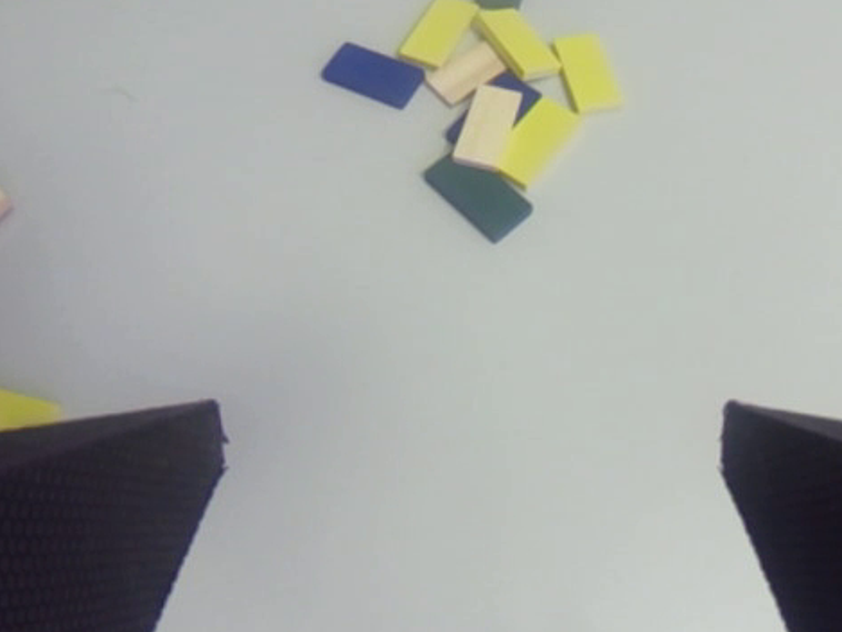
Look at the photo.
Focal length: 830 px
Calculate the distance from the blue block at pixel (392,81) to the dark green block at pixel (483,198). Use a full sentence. The direct distance between the blue block at pixel (392,81) and the dark green block at pixel (483,198) works out to 7.3 centimeters.
